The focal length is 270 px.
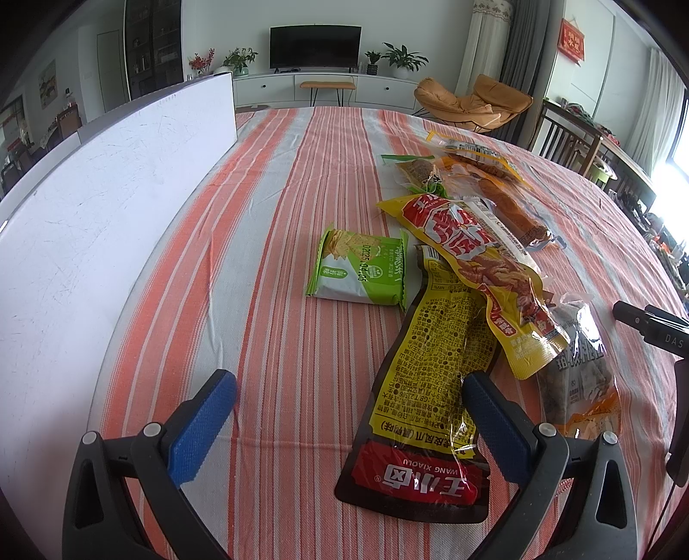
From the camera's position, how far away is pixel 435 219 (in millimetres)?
170

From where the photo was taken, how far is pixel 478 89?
4.979ft

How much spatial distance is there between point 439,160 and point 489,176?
0.067 m

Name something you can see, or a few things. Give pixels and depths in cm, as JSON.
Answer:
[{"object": "yellow-and-black pouch", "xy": [435, 379], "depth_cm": 10.8}, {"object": "striped tabletop", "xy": [276, 267], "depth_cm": 15.5}, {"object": "green cracker pack", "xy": [362, 269], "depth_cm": 14.7}]

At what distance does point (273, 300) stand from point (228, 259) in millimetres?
47

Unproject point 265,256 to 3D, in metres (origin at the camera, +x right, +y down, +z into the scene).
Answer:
(-0.051, -0.025, 0.160)

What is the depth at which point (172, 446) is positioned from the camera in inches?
2.17

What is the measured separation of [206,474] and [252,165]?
0.872 feet

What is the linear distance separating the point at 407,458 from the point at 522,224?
21.2 cm

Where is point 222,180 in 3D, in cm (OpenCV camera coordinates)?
(-12.0, -11.2, 21.9)

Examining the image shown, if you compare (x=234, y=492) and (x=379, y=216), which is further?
(x=379, y=216)

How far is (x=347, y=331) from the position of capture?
0.436 feet

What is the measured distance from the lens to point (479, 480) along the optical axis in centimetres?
7.9

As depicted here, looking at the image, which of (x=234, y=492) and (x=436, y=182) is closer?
(x=234, y=492)

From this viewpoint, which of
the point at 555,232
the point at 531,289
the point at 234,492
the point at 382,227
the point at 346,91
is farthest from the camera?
the point at 346,91

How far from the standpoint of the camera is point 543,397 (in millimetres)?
110

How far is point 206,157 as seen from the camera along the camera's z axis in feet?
0.723

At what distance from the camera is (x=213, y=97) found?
196mm
